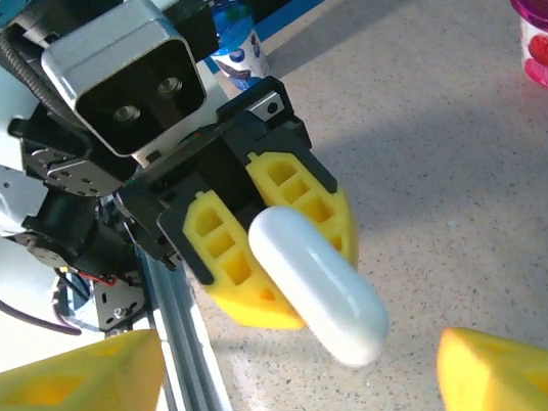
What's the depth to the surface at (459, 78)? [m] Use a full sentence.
In this image, the depth of the surface at (459, 78) is roughly 0.477 m.
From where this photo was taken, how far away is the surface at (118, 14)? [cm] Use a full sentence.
From the lens, the surface at (118, 14) is about 13.0 cm away.
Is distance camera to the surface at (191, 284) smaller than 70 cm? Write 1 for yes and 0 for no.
1
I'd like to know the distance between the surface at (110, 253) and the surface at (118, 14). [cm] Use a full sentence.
The estimated distance from the surface at (118, 14) to the surface at (110, 253) is 41.8 cm.
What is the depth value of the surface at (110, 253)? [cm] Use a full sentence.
From the lens, the surface at (110, 253) is about 50.1 cm away.
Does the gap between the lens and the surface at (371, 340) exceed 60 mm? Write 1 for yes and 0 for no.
1
